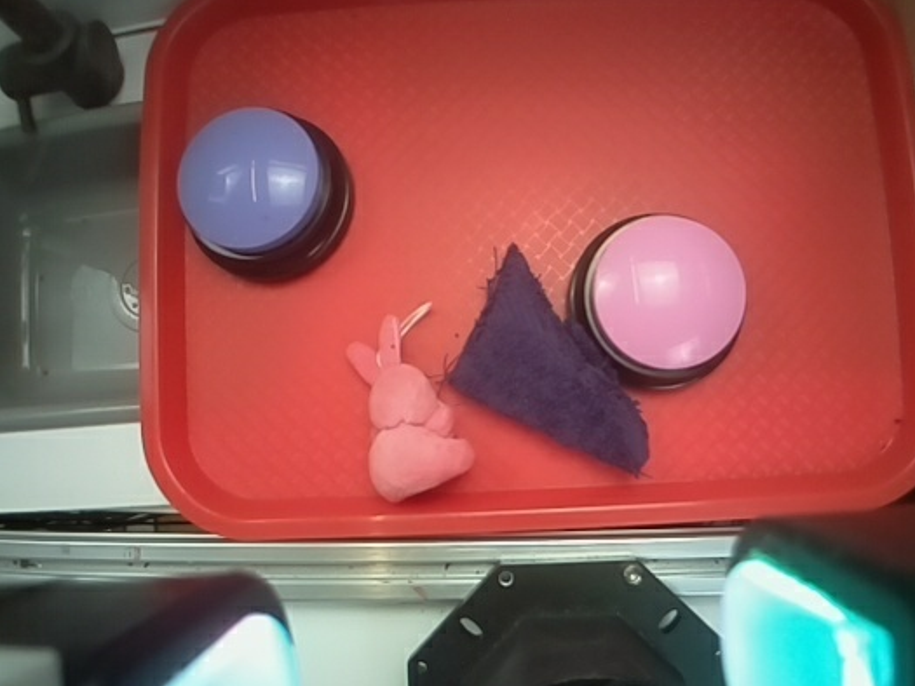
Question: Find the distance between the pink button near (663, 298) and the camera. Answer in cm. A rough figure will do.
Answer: The pink button near (663, 298) has a depth from the camera of 27 centimetres.

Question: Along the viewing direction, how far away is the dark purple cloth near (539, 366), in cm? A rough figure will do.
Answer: From the lens, the dark purple cloth near (539, 366) is about 28 centimetres away.

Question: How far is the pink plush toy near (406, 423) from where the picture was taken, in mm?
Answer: The pink plush toy near (406, 423) lies at roughly 273 millimetres from the camera.

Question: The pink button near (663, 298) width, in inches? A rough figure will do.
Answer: The pink button near (663, 298) is roughly 3 inches across.

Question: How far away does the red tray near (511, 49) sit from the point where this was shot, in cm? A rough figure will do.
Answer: Relative to the camera, the red tray near (511, 49) sits at a depth of 31 centimetres.

